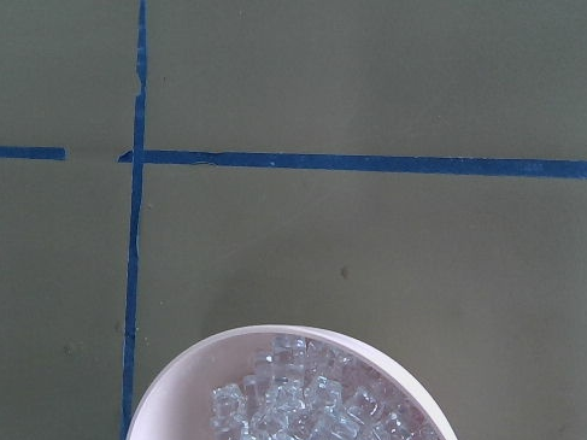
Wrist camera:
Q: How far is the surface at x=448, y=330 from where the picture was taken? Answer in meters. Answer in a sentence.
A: Along the camera's viewing axis, the surface at x=448, y=330 is 0.341 meters out.
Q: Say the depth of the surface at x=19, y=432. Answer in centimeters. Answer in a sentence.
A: The estimated depth of the surface at x=19, y=432 from the camera is 48.9 centimeters.
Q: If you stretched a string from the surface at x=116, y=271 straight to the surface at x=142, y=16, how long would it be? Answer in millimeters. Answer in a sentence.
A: distance from the surface at x=116, y=271 to the surface at x=142, y=16 is roughly 197 millimeters
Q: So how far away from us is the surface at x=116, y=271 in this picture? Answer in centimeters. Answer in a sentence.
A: The distance between the lens and the surface at x=116, y=271 is 44.6 centimeters.
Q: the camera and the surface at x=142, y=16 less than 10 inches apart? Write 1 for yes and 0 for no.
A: 0
